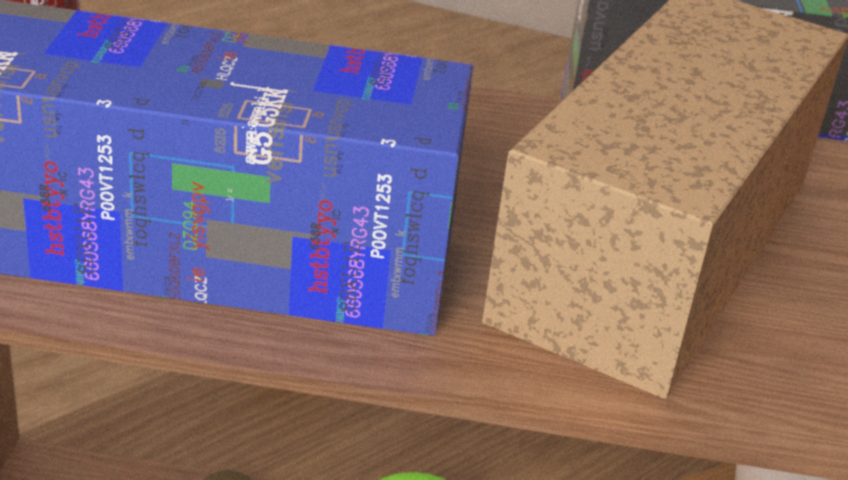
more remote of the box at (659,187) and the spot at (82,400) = The spot at (82,400)
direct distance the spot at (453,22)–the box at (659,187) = 2.74 metres
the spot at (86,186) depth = 0.46 metres
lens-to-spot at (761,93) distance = 0.49 metres
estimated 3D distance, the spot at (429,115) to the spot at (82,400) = 1.62 metres
